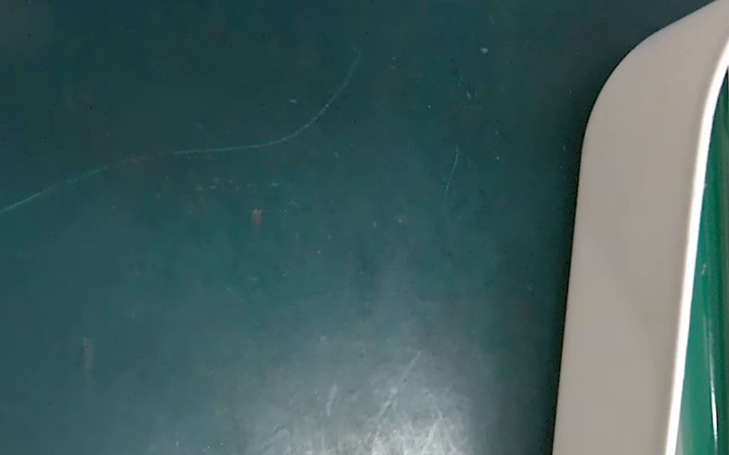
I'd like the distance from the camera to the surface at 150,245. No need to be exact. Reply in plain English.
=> From the viewpoint of this photo, the surface at 150,245 is 0.18 m away.
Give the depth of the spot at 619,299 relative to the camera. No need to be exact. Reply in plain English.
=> From the lens, the spot at 619,299 is about 0.14 m away.
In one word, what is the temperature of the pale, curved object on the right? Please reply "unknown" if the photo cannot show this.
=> Unknown
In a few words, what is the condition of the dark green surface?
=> Scratched and scuffed
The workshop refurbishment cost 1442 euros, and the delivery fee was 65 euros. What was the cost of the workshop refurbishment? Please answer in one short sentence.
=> The workshop refurbishment cost 1442 euros.
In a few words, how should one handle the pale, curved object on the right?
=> Grip its edge gently
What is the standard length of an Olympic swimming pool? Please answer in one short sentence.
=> An Olympic swimming pool is 50 metres long.
